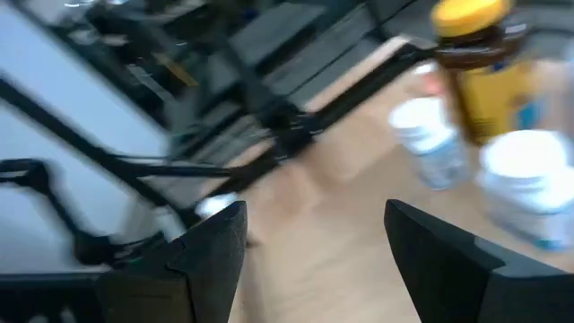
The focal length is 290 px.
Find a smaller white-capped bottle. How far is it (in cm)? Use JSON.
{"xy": [427, 135], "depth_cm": 24.3}
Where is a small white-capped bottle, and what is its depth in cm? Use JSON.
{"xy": [525, 179], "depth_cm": 16.9}
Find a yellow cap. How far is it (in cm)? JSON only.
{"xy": [461, 16], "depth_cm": 21.5}
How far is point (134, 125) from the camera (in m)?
3.56
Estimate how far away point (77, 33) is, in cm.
328.7
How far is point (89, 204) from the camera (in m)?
2.95
